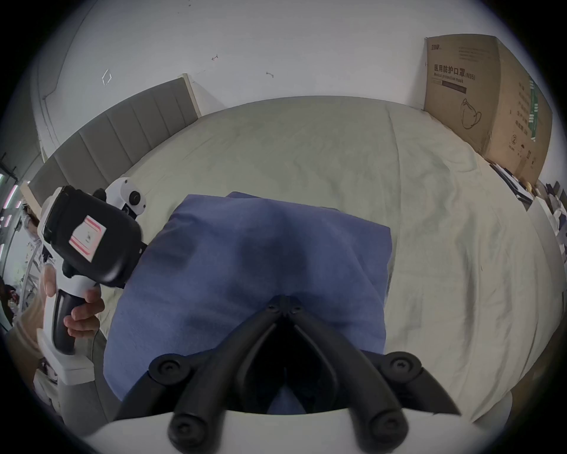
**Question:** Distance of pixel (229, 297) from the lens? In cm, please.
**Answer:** 11.9 centimeters.

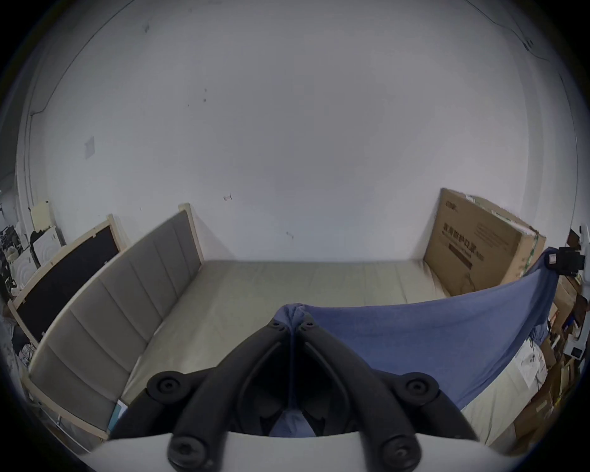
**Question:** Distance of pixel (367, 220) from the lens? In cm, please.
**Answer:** 94.9 centimeters.

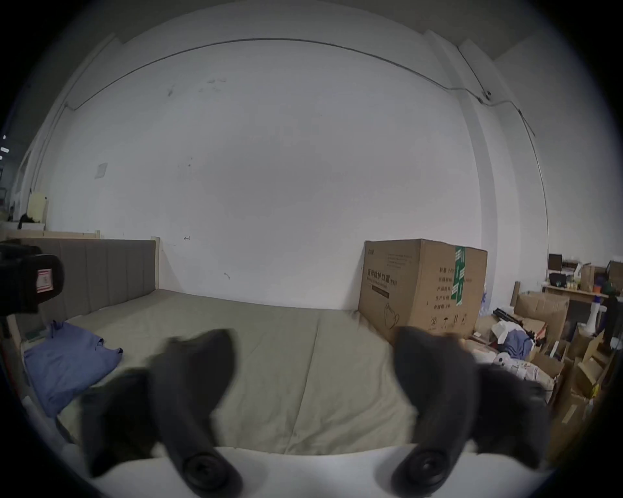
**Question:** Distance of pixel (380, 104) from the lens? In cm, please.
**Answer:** 125.0 centimeters.

